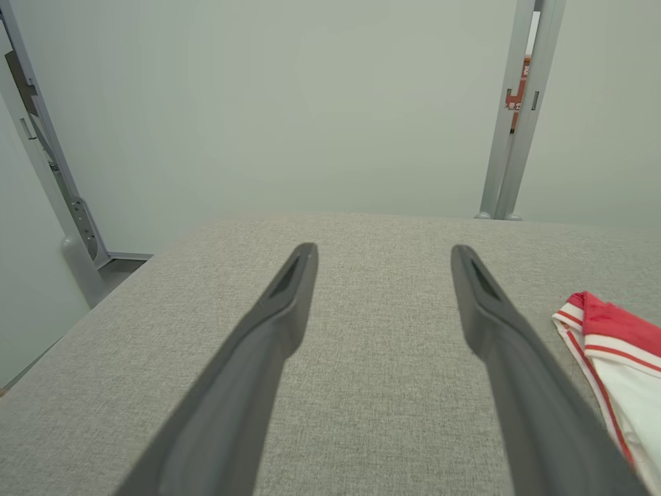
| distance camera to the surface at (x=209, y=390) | 6.4 centimetres |
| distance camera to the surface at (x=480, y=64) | 57.8 centimetres |
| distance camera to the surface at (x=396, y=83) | 62.5 centimetres |
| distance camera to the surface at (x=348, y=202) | 77.5 centimetres |
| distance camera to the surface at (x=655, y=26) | 48.3 centimetres |
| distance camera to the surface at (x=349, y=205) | 77.8 centimetres |
